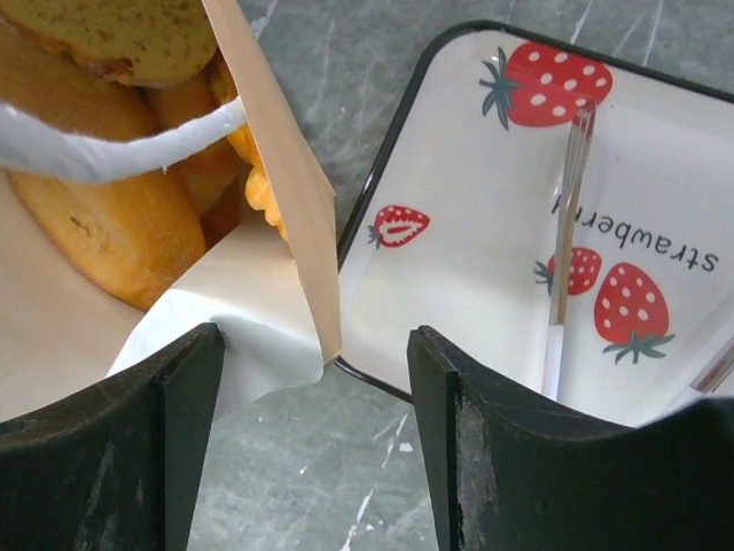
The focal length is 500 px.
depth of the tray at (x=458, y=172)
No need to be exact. Approximately 36 cm.
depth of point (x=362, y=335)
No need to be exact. Approximately 35 cm.
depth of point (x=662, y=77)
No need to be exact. Approximately 35 cm.
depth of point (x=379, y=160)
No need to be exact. Approximately 37 cm.
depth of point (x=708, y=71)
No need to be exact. Approximately 35 cm.
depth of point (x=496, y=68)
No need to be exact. Approximately 36 cm.
